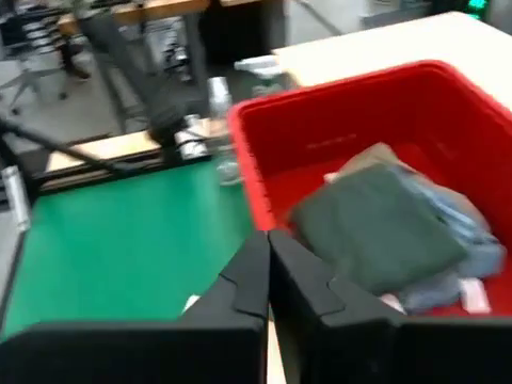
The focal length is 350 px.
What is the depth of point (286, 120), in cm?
73.9
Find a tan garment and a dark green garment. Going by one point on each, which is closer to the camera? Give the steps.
Tan garment: at (379, 154), depth ≈ 67.6 cm
Dark green garment: at (369, 227), depth ≈ 55.5 cm
Comparison: 55.5 < 67.6
Answer: dark green garment
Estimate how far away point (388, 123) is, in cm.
77.3
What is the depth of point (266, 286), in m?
0.071
